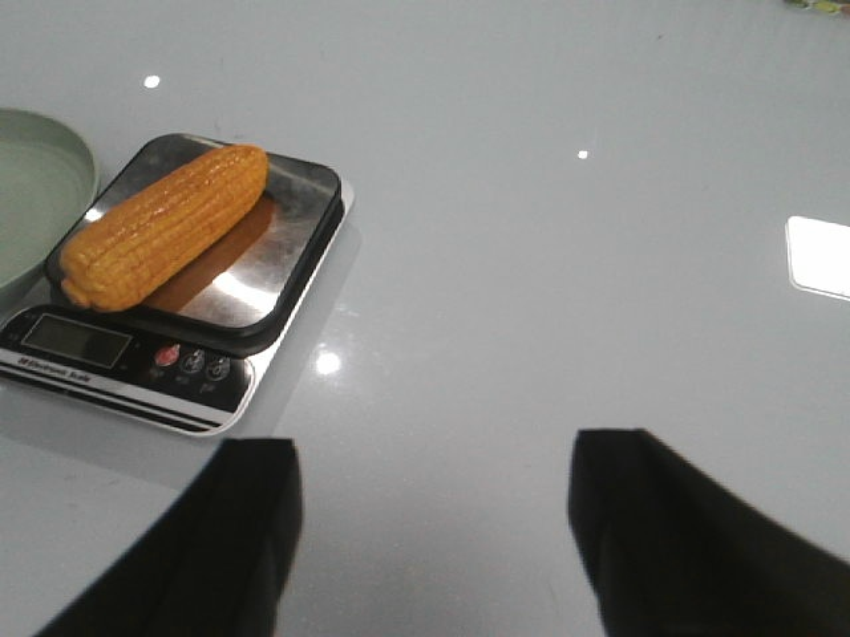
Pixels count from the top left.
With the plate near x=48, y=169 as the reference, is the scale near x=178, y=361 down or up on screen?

Down

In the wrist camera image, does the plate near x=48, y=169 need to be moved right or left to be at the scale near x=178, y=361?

Right

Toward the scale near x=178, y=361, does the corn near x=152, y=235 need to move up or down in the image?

Down

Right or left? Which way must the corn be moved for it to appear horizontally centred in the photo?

Right

